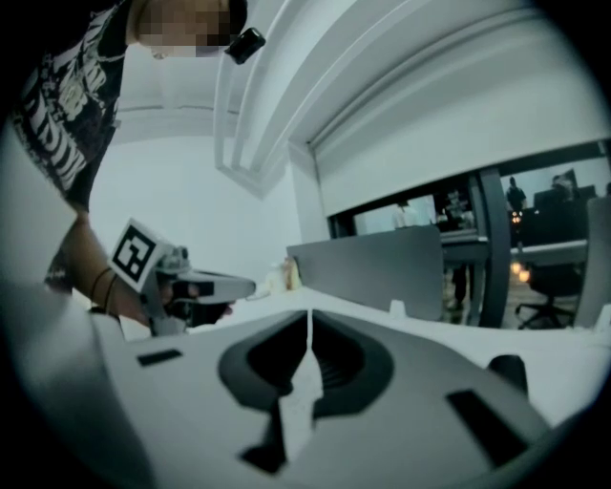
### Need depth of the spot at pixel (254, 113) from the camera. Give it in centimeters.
115.7 cm

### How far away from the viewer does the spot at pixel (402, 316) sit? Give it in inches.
13.0 in

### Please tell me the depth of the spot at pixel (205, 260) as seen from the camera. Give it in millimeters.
1260 mm

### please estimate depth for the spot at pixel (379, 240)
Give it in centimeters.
37.6 cm

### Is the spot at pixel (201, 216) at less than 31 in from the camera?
no

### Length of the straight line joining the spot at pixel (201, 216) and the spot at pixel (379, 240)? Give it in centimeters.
161.3 cm

